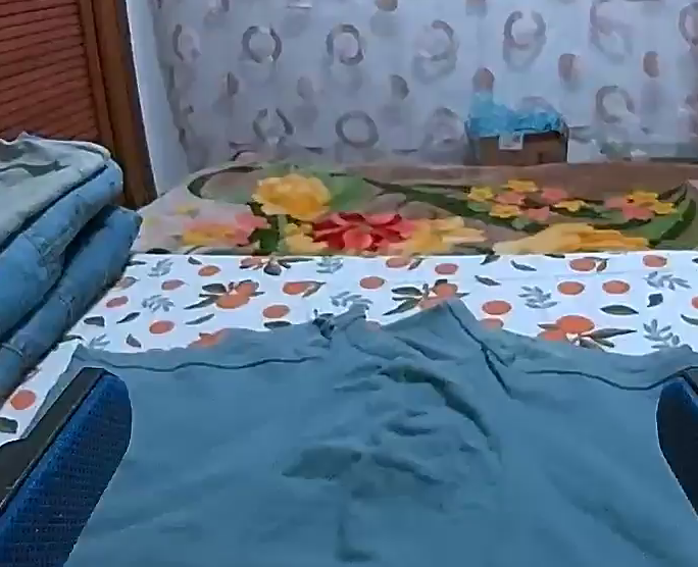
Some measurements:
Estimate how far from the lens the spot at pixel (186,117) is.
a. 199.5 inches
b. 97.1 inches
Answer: b. 97.1 inches
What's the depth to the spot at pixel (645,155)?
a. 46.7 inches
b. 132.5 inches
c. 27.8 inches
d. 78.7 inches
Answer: d. 78.7 inches
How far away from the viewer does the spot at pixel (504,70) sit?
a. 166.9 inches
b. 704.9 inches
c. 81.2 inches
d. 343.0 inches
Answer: c. 81.2 inches
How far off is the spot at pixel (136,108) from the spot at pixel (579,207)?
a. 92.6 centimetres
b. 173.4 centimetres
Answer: b. 173.4 centimetres
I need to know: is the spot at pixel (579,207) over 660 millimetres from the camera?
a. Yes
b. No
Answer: a. Yes
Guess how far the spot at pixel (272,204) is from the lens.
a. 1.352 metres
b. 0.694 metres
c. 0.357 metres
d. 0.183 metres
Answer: a. 1.352 metres
